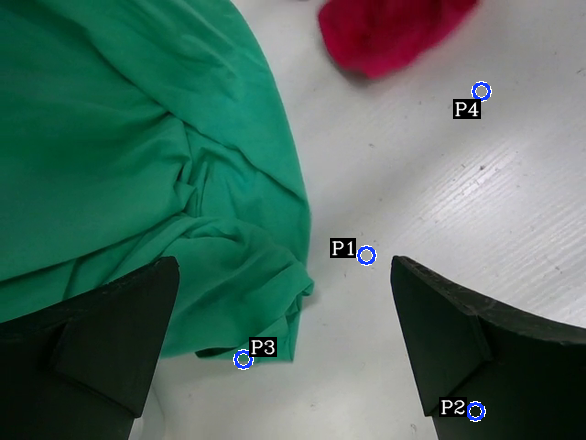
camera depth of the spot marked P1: 0.239 metres.
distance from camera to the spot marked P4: 0.234 metres.
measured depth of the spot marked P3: 0.238 metres.
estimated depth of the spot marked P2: 0.081 metres.
